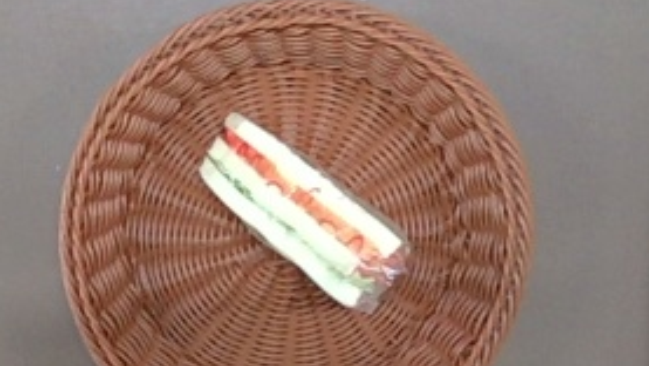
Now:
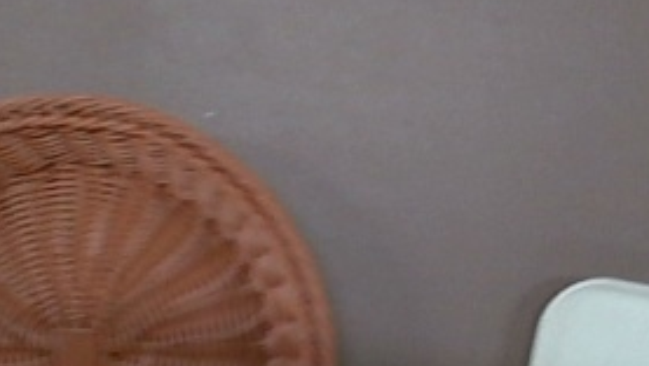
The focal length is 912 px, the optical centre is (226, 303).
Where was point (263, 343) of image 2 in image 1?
[453, 190]
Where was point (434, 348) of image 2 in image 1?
[598, 164]
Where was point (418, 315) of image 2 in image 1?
[579, 138]
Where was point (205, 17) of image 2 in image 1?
out of view
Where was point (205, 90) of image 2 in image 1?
out of view
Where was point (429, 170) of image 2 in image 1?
[569, 5]
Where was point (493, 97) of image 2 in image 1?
out of view
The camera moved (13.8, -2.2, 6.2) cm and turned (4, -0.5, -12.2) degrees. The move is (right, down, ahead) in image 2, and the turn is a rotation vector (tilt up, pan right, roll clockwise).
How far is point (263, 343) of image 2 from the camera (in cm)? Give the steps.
Same point in image 1: (453, 190)
Lens distortion: small
Corrected for the turn = (453, 190) rotated by (-4, 0.5, 12.2) degrees = (472, 305)
Shift in x = 472 - 263 = 209 px
Pixels from centre = 472 - 226 = 246 px
Depth = (focal length × move right - pixels from centre × move ahead) / shift = (912 × 13.8 - 246 × 6.2) / 209 = (12585.6 - 1525.2) / 209 = 11060.4 / 209 = 52.9 cm
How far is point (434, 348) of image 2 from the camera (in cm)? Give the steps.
Same point in image 1: (598, 164)
Lens distortion: small
Corrected for the turn = (598, 164) rotated by (-4, 0.5, 12.2) degrees = (620, 310)
Shift in x = 620 - 434 = 186 px
Pixels from centre = 620 - 226 = 394 px
Depth = (focal length × move right - pixels from centre × move ahead) / shift = (912 × 13.8 - 394 × 6.2) / 186 = (12585.6 - 2442.8) / 186 = 10142.8 / 186 = 54.5 cm
